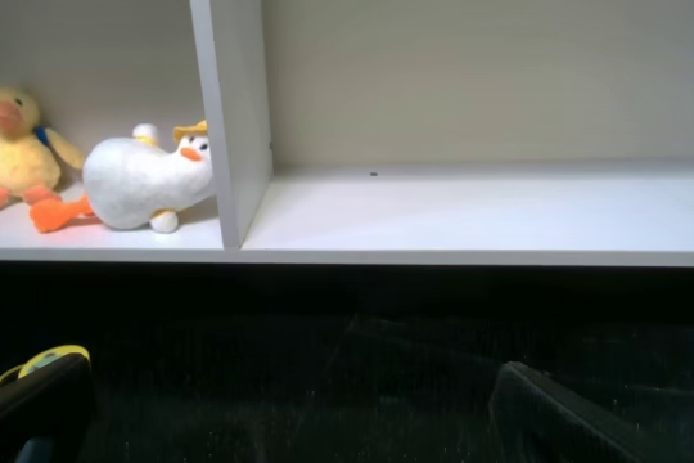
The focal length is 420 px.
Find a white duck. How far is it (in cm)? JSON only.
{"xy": [145, 184], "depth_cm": 33.3}
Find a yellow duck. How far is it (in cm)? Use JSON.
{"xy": [17, 148], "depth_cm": 41.0}
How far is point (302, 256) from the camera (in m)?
0.317
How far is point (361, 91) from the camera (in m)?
0.424
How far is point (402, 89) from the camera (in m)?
0.419
